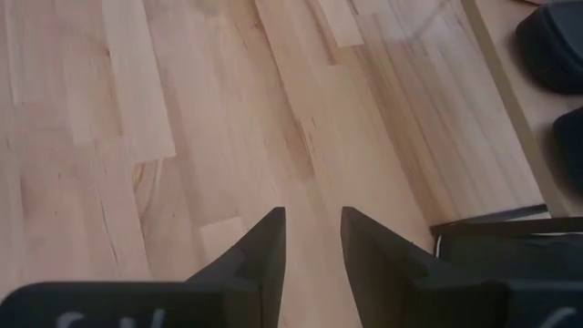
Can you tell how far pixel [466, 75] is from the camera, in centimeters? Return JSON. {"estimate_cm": 43.5}
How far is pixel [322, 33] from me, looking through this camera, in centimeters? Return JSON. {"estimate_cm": 40.1}
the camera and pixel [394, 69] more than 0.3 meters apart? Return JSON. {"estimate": true}
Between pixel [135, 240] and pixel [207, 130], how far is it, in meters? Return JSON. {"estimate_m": 0.130}
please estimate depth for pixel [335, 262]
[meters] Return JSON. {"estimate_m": 0.309}
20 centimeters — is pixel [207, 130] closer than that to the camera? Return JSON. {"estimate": false}
